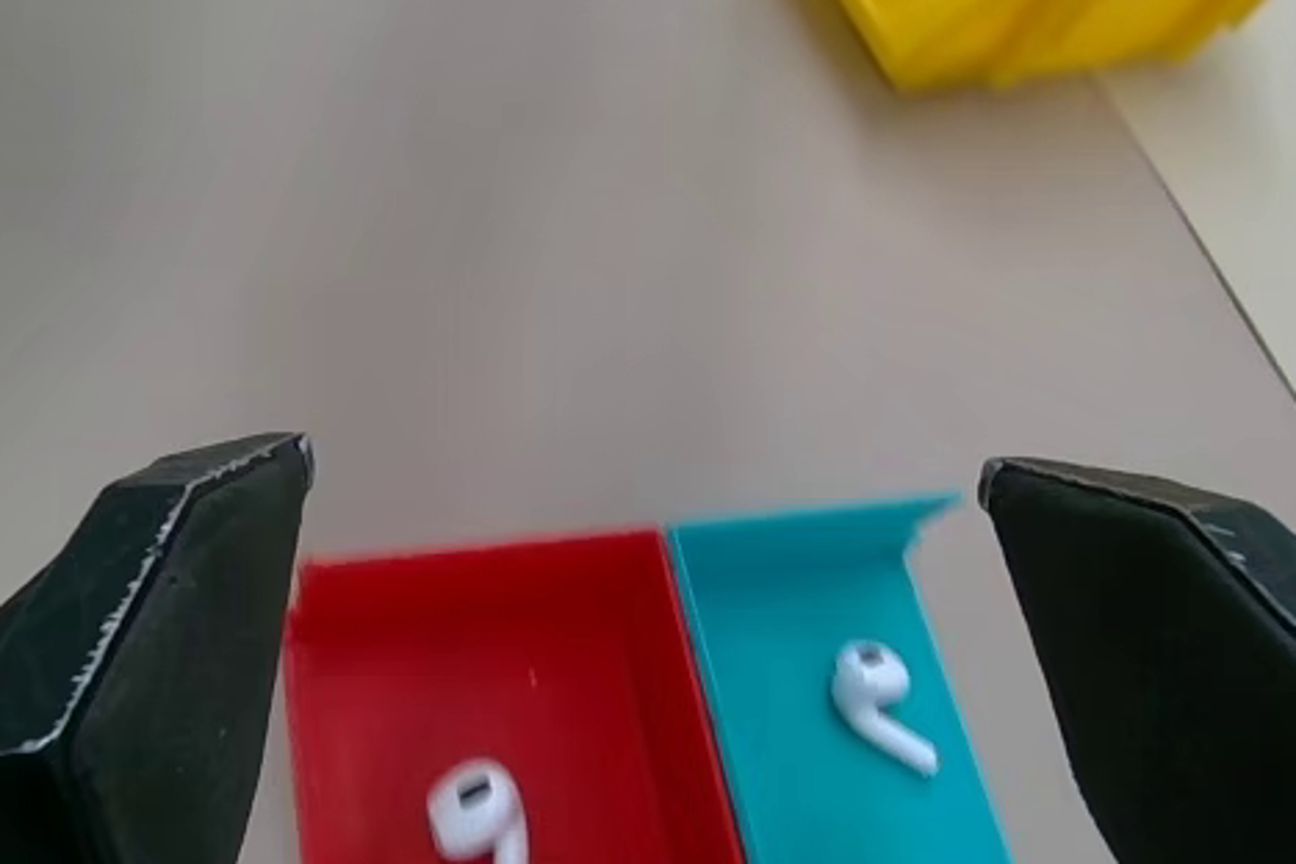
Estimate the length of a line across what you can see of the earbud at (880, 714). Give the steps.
Physical size ≈ 2.6 cm
Edge pixels: (855, 642), (895, 757)
Size in the image = √((895 - 855)² + (757 - 642)²) = 122 px
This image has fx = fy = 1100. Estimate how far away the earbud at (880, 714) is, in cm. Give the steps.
Distance from the camera = focal length · physical size / size in the image = 1100 · 2.6 / 122 = 23.4 cm
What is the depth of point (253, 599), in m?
0.084
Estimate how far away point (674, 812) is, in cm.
21.3
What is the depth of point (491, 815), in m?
0.203
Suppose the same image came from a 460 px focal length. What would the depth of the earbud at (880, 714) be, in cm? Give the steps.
Distance from the camera = focal length · physical size / size in the image = 460 · 2.6 / 122 = 9.8 cm
